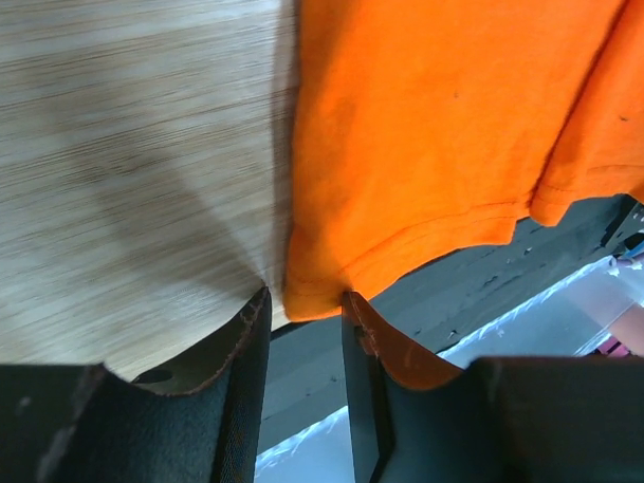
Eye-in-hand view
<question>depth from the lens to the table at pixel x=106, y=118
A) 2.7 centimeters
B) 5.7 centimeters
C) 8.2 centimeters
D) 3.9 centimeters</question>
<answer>C) 8.2 centimeters</answer>
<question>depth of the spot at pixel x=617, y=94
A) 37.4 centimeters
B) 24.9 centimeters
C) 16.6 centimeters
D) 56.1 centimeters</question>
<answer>C) 16.6 centimeters</answer>
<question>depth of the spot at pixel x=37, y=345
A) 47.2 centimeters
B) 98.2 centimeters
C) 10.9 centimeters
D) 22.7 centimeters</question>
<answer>C) 10.9 centimeters</answer>
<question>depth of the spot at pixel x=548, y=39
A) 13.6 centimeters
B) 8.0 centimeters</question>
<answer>A) 13.6 centimeters</answer>
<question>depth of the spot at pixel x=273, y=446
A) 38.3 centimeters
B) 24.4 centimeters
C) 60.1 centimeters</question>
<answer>B) 24.4 centimeters</answer>
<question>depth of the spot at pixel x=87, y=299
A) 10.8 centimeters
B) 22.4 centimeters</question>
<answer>A) 10.8 centimeters</answer>
